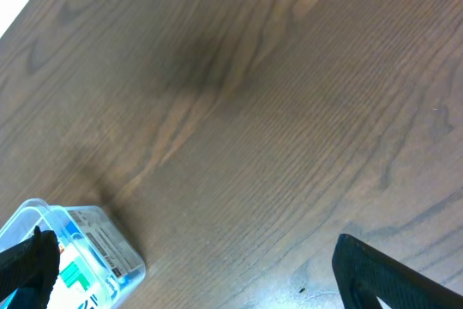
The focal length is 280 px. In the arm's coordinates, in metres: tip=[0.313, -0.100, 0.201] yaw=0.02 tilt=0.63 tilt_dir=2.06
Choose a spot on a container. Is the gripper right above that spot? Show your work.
Container: at (101, 265)
Spot straight below the gripper: (258, 210)
Error right in the image ~ -0.145 m
Error up in the image ~ -0.053 m
Image right, in the arm's axes = (cos(yaw), sin(yaw)) = (cos(0.02), sin(0.02)) = (1.000, 0.020)
Image up, in the arm's axes = (-sin(yaw), cos(yaw)) = (-0.020, 1.000)
Move = error right * image right + error up * image up = -0.145 * (1.000, 0.020) + (-0.053) * (-0.020, 1.000) = (-0.144, -0.056) m
Goal = tip + move = (0.313, -0.100) + (-0.144, -0.056) = (0.169, -0.156) m
Length of the move = sqrt((-0.144)**2 + (-0.056)**2) = 0.155 m
Lined up (within 0.02 m)? 0.155 >= 0.02, so no
